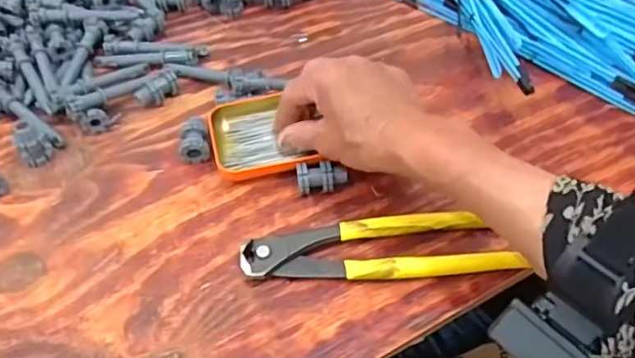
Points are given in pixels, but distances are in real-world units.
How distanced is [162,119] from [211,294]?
0.191 metres

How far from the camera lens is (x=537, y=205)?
0.313 meters

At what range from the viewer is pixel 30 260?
1.382ft

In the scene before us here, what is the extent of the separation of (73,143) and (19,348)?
0.183 metres

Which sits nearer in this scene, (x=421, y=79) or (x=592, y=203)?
(x=592, y=203)

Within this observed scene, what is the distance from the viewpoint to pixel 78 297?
401 mm

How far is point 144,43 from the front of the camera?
557 mm

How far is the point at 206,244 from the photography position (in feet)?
1.393

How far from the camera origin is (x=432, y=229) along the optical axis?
419 millimetres

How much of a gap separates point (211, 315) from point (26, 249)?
15.4 cm

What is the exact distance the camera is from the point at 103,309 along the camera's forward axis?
394mm

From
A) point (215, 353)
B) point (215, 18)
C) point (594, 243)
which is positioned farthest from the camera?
point (215, 18)

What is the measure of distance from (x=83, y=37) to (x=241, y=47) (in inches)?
5.86

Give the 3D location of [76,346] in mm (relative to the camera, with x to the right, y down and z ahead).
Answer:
(-157, 109, 378)

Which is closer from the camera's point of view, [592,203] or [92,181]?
[592,203]

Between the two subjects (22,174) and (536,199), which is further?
(22,174)

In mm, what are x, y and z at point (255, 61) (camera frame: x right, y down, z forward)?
(-60, -112, 556)

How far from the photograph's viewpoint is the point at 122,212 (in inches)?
17.61

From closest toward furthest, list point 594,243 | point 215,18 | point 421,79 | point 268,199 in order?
point 594,243 → point 268,199 → point 421,79 → point 215,18

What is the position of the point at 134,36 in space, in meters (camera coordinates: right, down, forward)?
(-0.179, -0.139, 0.566)

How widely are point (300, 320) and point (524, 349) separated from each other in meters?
0.141

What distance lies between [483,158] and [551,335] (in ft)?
0.340

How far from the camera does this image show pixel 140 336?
381 millimetres
